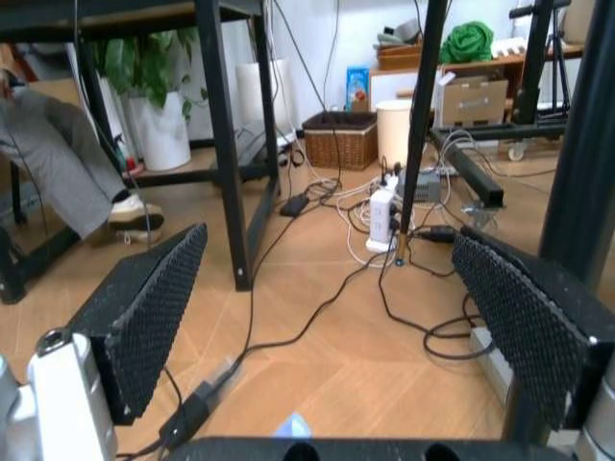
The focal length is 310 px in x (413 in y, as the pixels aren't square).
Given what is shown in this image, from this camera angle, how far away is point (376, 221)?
1146mm

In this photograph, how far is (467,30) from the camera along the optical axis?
2.022m

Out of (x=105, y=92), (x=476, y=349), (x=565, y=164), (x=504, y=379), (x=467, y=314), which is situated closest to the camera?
(x=565, y=164)

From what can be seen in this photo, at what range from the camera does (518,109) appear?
173.1 cm

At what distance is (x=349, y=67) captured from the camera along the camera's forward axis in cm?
226.8

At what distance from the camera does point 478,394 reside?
680mm

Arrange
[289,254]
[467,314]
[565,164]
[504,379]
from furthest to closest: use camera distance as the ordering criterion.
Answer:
[289,254]
[467,314]
[504,379]
[565,164]

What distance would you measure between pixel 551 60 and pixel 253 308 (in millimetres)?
2207

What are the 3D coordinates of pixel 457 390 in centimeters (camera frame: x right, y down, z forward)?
(33.8, 26.2, 69.3)

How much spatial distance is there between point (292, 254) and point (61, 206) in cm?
94.0

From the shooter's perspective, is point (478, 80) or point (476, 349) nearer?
point (476, 349)

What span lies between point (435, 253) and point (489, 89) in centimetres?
120.3

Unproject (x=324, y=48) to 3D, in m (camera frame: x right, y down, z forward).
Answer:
(0.138, -1.068, 2.383)

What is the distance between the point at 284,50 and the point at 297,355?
2066mm

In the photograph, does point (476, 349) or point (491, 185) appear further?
point (491, 185)

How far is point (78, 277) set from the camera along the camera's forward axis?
123.7 cm

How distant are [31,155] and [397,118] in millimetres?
1655

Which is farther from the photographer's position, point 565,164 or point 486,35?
point 486,35

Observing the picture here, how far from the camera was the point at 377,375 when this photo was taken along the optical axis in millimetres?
751

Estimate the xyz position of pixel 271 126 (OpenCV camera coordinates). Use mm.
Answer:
(-176, -407, 1571)

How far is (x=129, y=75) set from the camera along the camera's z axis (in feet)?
6.594

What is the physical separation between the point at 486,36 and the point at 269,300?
6.455 ft

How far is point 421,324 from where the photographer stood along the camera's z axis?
0.863 metres
